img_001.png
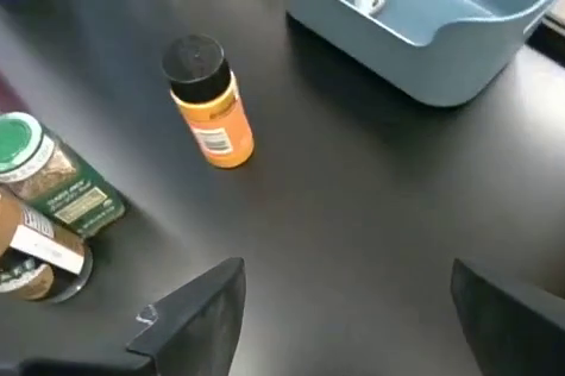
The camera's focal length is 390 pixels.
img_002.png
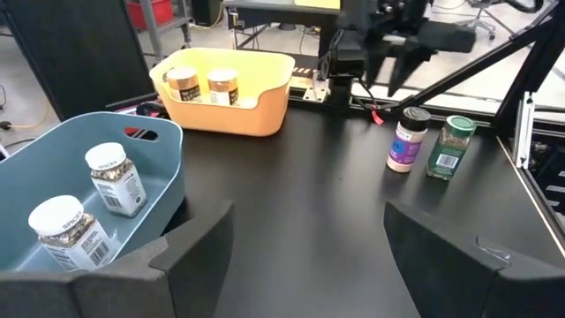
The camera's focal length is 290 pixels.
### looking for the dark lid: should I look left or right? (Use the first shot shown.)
left

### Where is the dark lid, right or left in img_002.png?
right

